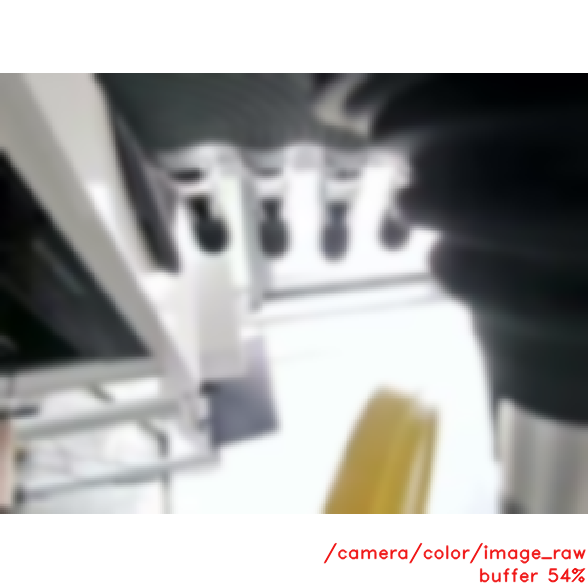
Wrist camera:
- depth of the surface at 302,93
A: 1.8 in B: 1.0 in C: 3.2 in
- C
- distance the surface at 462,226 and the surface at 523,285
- 0.5 in
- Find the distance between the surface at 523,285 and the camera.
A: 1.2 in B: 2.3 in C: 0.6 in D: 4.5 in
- B
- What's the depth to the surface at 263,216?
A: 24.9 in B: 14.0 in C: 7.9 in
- C
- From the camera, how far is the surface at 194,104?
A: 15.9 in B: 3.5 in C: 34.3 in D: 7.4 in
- B
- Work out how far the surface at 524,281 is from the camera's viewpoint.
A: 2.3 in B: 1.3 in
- A
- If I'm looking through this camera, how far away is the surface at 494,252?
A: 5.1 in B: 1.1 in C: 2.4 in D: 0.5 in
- C
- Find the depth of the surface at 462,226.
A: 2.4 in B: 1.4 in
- A
